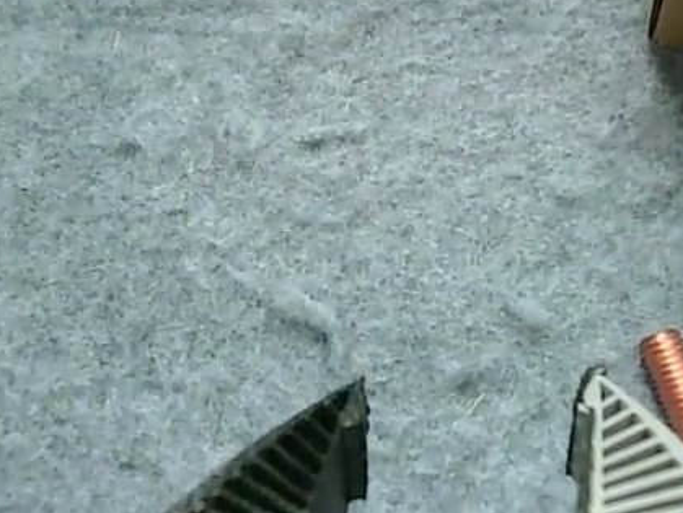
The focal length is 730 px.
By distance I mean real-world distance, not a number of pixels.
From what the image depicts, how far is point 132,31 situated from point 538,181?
0.396ft

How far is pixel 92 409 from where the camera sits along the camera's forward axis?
0.595 feet

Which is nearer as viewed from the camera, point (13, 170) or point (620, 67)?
point (620, 67)

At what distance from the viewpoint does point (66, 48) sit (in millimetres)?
218

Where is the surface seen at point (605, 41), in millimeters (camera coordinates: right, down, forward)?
(63, -52, 175)

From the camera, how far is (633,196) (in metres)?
0.161

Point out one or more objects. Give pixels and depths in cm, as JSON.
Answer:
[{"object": "counter", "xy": [214, 147], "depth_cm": 19.5}]

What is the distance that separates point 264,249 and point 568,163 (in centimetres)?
7.5

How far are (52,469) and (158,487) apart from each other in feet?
0.091

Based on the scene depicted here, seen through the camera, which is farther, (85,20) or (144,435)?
(85,20)

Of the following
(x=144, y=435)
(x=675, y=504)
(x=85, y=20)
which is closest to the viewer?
(x=675, y=504)

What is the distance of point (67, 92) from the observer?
21.3 centimetres

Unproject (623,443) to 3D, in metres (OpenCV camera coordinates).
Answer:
(0.041, 0.027, 0.102)

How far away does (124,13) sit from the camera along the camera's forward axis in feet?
0.708

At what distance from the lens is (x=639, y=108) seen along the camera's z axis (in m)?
0.167

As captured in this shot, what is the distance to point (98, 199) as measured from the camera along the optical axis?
0.654 feet

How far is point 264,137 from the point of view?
19.1cm

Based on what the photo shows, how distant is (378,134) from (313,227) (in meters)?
0.028
